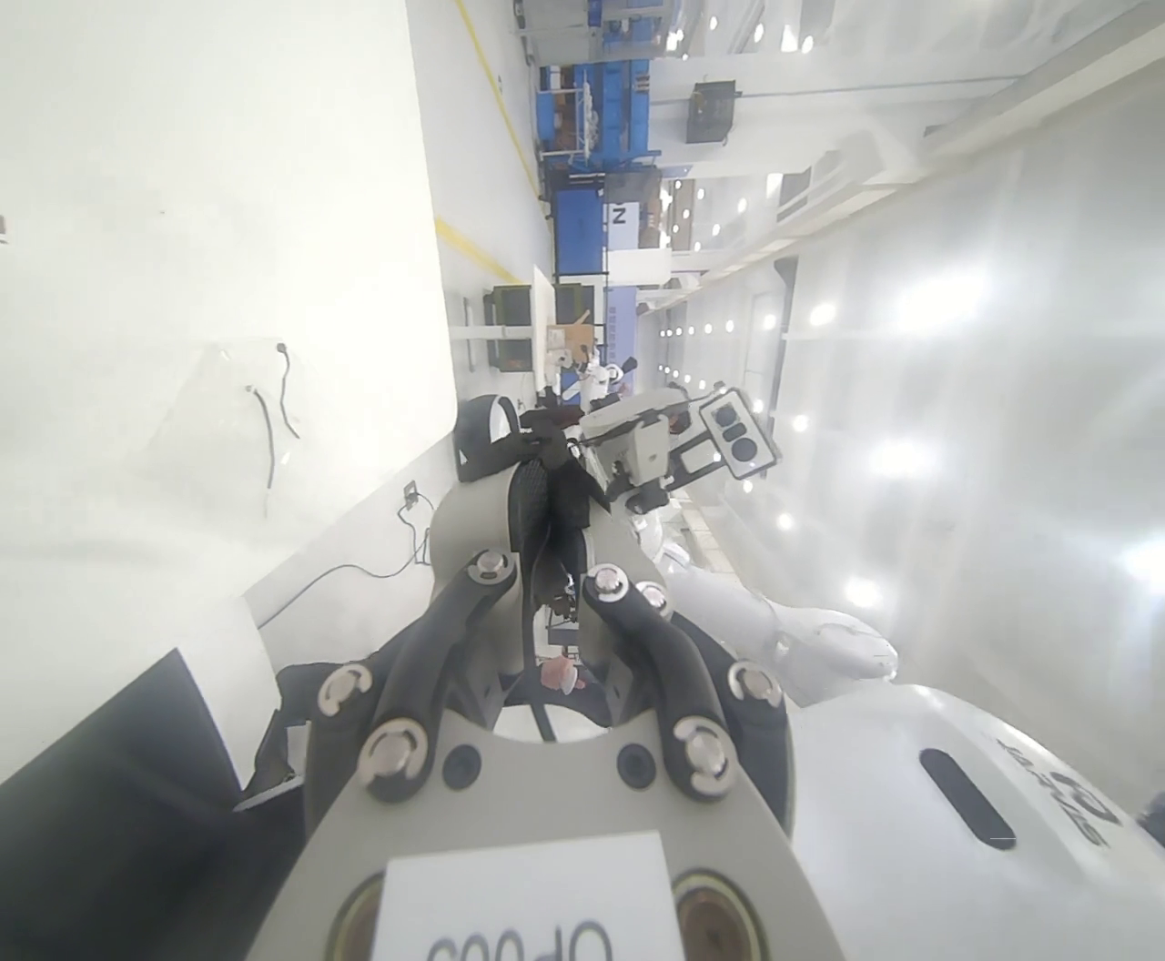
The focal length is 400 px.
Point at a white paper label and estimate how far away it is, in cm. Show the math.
Position in the image: (588, 899)
Opposite edges: (383, 896), (672, 896)
Size in pixels = 672 - 383 = 289 px
Physical size ~ 3.4 cm
Depth = focal length * physical size / size in pixels = 400 * 3.4 / 289 = 4.7 cm
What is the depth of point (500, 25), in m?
3.42
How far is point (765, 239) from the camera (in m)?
5.55
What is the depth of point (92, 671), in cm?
19.4
